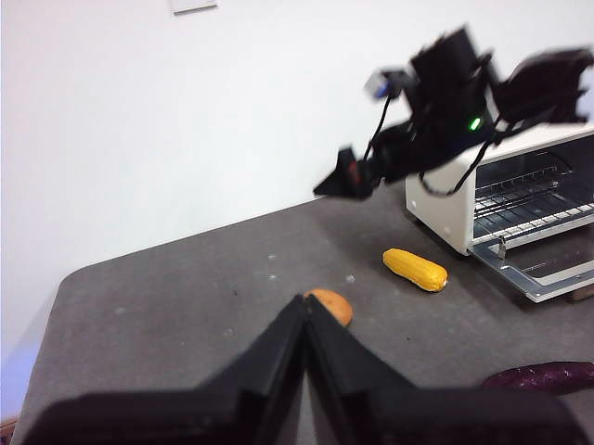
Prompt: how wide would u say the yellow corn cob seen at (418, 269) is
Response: about 1.7 inches

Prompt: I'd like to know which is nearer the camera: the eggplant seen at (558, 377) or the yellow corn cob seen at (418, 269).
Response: the eggplant

